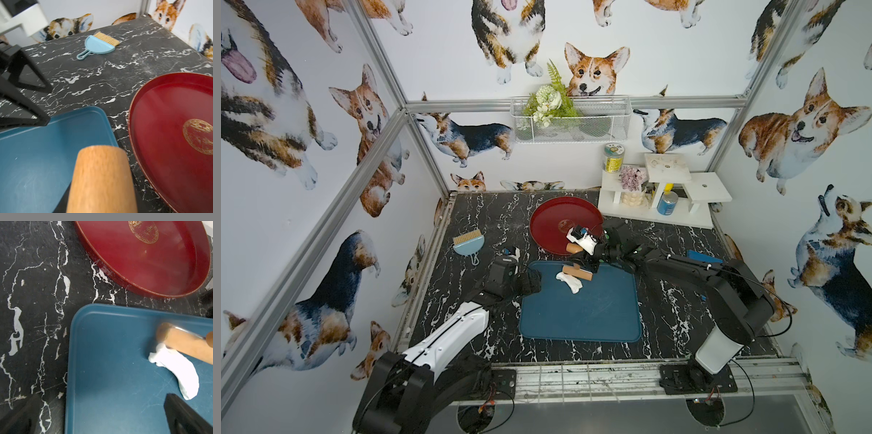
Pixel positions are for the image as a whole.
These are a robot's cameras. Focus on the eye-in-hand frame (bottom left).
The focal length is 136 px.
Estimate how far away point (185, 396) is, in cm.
19.9
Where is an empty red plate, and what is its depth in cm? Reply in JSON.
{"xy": [155, 258], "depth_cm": 26.2}
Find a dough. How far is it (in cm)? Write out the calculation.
Location: (176, 370)
Edge pixels: (155, 346), (197, 391)
Size in pixels = sqrt((197 - 155)**2 + (391 - 346)**2) = 62 px
Real size ~ 8.8 cm
Distance from the camera = focal length * real size / size in pixels = 136 * 8.8 / 62 = 19.3 cm
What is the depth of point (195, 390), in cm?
19.8
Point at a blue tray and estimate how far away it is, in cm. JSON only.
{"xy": [113, 416], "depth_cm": 16.5}
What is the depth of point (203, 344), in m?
0.186
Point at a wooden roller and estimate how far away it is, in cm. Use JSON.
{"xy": [188, 344], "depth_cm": 18.7}
